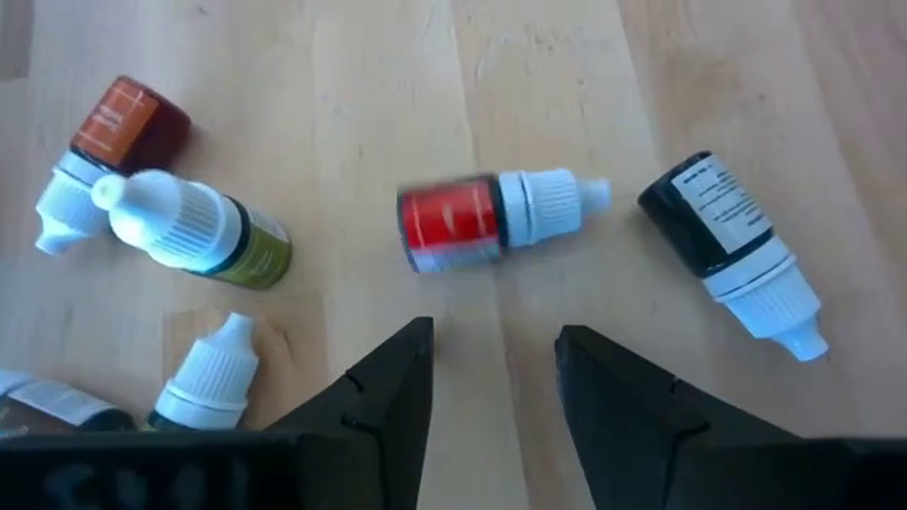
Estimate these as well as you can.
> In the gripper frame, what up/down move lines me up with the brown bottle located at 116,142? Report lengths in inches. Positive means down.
-1.7
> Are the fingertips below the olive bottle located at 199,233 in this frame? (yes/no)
yes
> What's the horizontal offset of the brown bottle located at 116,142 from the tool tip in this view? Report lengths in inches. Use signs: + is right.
-3.9
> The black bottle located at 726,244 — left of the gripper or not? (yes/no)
no
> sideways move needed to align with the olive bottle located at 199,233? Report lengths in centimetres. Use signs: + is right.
-6.1
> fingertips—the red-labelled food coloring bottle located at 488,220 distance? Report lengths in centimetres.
2.9
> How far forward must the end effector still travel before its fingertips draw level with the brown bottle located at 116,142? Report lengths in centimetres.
2.4
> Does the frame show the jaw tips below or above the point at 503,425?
above
